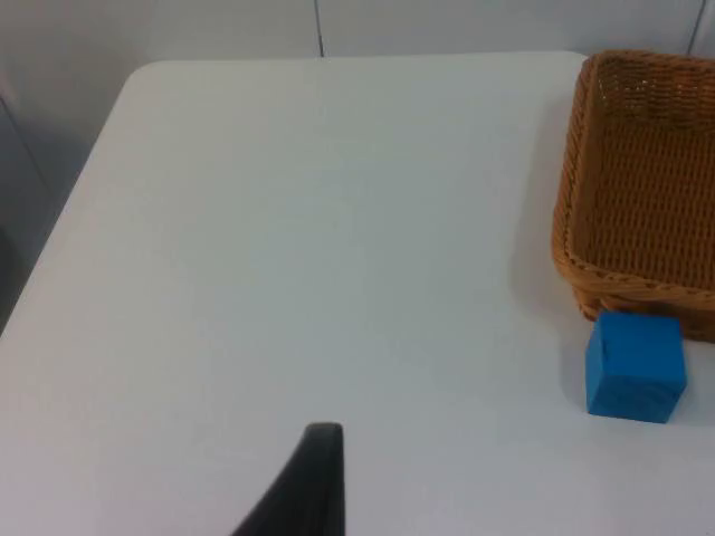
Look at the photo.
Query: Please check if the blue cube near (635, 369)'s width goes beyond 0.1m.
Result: no
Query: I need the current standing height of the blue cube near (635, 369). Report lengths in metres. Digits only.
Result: 0.049
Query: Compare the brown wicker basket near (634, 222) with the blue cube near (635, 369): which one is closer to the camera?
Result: blue cube
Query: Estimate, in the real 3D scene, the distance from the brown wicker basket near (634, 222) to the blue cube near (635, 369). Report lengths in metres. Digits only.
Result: 0.177
